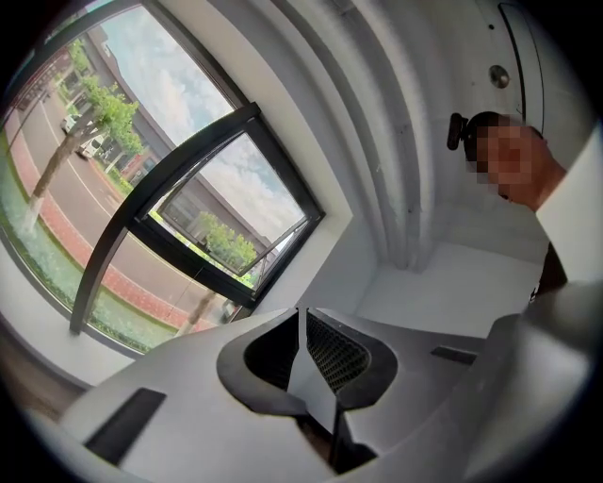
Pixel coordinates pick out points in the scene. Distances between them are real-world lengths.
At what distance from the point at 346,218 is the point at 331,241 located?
0.21 meters

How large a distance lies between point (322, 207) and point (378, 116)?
25.58 inches

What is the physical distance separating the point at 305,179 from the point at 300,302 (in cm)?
75.1

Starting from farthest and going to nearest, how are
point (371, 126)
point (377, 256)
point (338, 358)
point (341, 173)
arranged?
1. point (377, 256)
2. point (341, 173)
3. point (371, 126)
4. point (338, 358)

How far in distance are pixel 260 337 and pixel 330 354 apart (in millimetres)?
47

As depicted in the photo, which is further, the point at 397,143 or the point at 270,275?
the point at 270,275

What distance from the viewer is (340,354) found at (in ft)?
0.22

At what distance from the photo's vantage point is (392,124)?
1.573 ft

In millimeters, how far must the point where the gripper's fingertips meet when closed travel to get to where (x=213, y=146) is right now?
799

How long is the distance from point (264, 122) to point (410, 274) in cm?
194.3

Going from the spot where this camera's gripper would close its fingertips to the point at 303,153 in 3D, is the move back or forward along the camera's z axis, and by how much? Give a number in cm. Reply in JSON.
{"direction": "forward", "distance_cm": 58.5}

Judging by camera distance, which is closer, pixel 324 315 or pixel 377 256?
pixel 324 315

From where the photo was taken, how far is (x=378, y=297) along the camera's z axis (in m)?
1.43

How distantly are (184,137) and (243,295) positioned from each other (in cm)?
93.4

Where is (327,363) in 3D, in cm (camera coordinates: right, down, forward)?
(1.8, 8.5, 7.8)

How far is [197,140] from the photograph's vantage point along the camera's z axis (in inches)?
19.24

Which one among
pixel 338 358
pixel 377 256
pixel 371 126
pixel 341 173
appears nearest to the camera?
pixel 338 358

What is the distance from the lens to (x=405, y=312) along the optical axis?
1.18 meters

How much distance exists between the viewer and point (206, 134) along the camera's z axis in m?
0.51

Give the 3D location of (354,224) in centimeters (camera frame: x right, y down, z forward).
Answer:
(38.0, -11.4, 96.3)

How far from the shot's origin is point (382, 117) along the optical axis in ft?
1.54

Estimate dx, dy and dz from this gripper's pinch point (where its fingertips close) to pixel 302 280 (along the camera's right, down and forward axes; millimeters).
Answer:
(4, 186, 712)

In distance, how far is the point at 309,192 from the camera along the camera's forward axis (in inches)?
37.69

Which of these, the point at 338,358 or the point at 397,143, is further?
the point at 397,143

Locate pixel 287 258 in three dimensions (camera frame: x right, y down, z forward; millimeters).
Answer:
(-92, 126, 996)

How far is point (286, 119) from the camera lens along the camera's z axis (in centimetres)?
56.4

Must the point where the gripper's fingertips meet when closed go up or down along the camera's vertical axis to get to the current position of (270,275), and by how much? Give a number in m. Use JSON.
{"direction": "down", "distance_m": 0.191}
